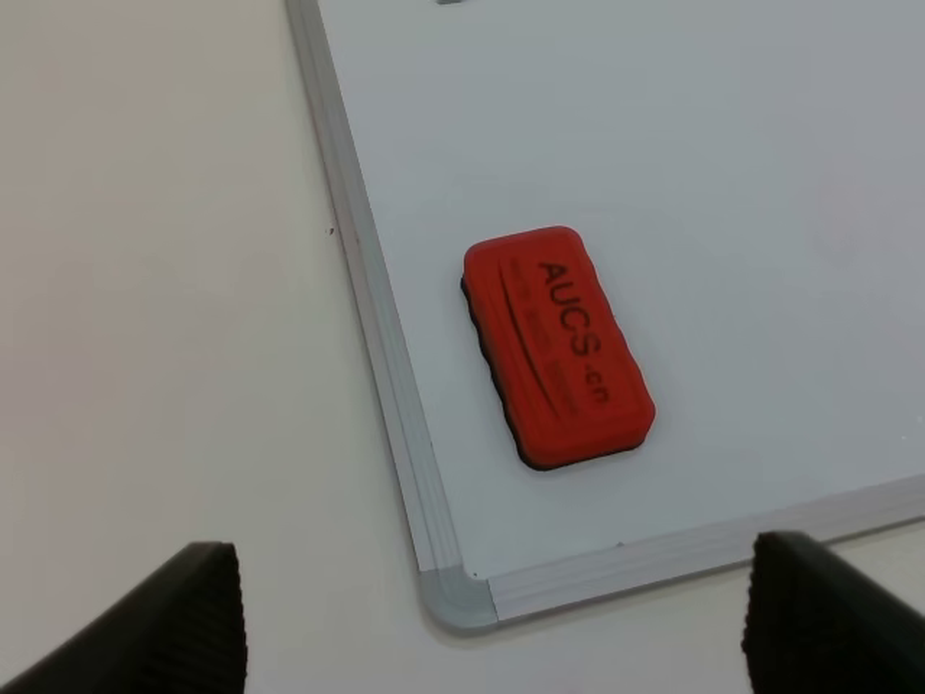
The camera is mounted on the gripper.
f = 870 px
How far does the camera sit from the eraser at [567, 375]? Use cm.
36.0 cm, roughly.

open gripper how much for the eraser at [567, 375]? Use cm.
Maybe 5.7 cm.

